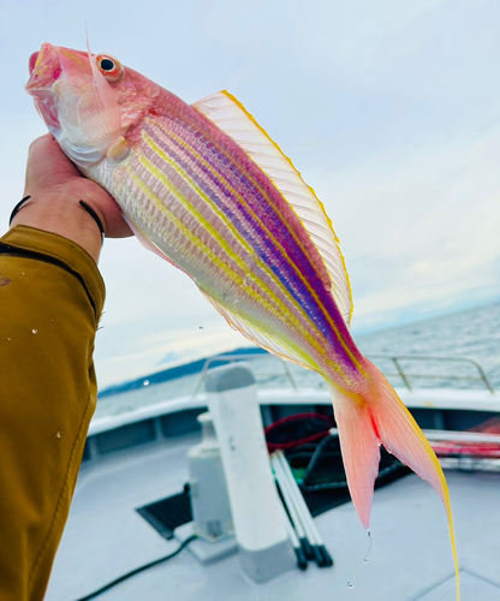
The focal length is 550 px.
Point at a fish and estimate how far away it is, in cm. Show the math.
Location: (232, 236)
Opposite edges: (45, 43), (458, 596)
Apparent size = sqrt((458 - 45)^2 + (596 - 43)^2) = 690 px
True size: about 44.3 cm
Distance = focal length * true size / apparent size = 550 * 44.3 / 690 = 35.3 cm
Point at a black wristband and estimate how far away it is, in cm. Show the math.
Location: (81, 202)
Opposite edges: (15, 207), (101, 221)
Apparent size = sqrt((101 - 15)^2 + (221 - 207)^2) = 87 px
True size: about 6.4 cm
Distance = focal length * true size / apparent size = 550 * 6.4 / 87 = 40.5 cm
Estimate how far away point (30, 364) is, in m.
0.287
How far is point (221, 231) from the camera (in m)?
0.348
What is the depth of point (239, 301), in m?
0.351
